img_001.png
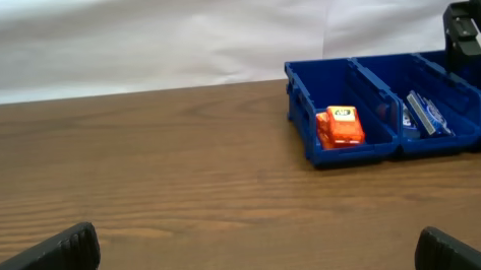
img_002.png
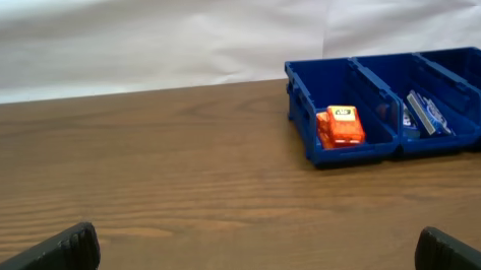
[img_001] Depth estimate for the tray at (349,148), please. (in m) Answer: ~0.374m
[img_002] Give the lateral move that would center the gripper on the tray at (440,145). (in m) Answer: right by 0.206m
